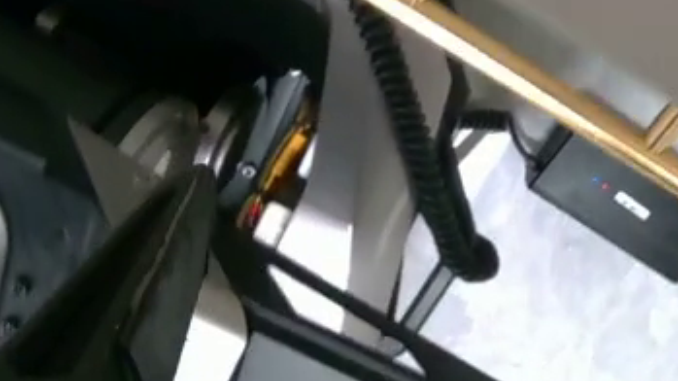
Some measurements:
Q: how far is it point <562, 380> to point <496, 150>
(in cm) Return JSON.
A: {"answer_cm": 37.4}
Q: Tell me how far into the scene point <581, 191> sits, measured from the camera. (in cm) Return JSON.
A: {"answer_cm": 68.2}
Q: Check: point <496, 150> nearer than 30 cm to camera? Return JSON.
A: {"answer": false}
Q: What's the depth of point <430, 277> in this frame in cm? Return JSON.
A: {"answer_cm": 53.1}
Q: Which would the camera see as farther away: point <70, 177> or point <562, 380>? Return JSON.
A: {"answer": "point <562, 380>"}
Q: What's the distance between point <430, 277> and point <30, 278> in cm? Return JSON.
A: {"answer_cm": 32.1}
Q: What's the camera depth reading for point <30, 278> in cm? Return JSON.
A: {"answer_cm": 29.4}
